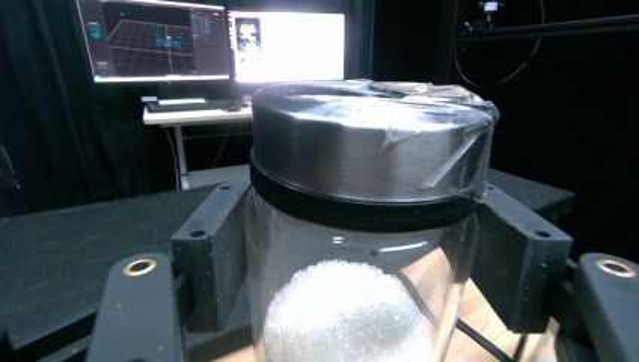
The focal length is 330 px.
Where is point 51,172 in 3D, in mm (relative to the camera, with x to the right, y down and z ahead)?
(-1458, -48, 1769)

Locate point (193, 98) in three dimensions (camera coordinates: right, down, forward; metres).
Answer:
(-0.728, -0.479, 1.890)

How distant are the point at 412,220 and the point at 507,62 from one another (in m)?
1.362

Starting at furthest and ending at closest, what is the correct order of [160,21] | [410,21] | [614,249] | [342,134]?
[160,21], [410,21], [614,249], [342,134]

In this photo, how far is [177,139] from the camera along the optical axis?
5.954 ft

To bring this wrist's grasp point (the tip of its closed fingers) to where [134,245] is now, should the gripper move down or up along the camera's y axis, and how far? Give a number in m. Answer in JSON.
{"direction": "down", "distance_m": 0.035}

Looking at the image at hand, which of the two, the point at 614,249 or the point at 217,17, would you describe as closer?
the point at 614,249

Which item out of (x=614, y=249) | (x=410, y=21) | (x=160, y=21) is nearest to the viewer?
(x=614, y=249)

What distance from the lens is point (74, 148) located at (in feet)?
5.858

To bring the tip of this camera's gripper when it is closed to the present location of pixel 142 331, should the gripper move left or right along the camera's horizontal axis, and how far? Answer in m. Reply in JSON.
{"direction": "left", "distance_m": 0.039}

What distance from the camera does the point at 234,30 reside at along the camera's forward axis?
6.035 feet

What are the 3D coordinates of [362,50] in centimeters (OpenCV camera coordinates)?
(28.7, -87.4, 218.1)

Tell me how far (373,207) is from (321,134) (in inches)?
0.73

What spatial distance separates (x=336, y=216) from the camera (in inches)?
2.77

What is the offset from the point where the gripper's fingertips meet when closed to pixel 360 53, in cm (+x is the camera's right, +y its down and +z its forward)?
(26.8, -86.3, 207.2)

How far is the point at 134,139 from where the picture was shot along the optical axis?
1877 millimetres

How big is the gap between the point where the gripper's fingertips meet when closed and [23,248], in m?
0.229

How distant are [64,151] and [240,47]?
3.678 ft

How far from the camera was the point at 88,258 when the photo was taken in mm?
202

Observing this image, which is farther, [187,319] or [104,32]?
[104,32]

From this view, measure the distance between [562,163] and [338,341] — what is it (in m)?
1.270

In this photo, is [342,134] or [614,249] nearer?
[342,134]

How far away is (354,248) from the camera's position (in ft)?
0.244

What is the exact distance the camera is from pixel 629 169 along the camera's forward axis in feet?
3.038

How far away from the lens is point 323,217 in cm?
7.1

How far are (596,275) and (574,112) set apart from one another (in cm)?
123.9

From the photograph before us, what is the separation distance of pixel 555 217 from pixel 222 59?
75.26 inches
